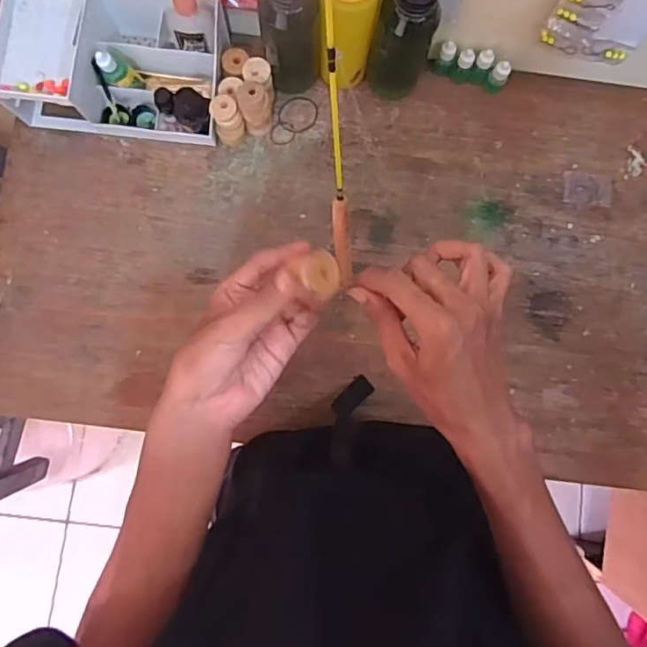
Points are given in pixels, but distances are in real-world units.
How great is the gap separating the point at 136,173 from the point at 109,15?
190mm

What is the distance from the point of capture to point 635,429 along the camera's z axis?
674mm

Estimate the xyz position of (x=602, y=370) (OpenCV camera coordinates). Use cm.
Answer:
(33.0, 5.3, 68.1)

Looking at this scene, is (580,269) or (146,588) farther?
(580,269)

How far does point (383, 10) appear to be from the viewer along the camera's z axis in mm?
551

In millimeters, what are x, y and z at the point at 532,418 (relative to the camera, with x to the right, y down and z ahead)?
(245, 108, 684)

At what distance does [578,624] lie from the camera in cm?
39.1

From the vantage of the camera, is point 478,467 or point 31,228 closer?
point 478,467

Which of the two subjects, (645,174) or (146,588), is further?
(645,174)

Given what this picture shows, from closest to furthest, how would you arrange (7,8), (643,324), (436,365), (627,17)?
(436,365) < (627,17) < (7,8) < (643,324)

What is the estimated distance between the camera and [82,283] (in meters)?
0.681

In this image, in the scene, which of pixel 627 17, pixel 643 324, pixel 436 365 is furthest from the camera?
pixel 643 324

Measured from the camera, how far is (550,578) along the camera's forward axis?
1.290ft

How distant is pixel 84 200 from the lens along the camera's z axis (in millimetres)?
680

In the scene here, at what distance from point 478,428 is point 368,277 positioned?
0.125m

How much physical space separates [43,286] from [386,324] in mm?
466

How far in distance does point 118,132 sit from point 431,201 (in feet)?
1.263

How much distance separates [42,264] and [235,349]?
0.398 m

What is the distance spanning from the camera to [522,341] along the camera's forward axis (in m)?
0.687

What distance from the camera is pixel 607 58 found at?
600 mm

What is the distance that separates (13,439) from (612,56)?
1.071 metres

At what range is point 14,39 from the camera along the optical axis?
1.997 feet

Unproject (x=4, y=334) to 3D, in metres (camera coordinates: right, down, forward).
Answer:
(-0.366, 0.010, 0.678)
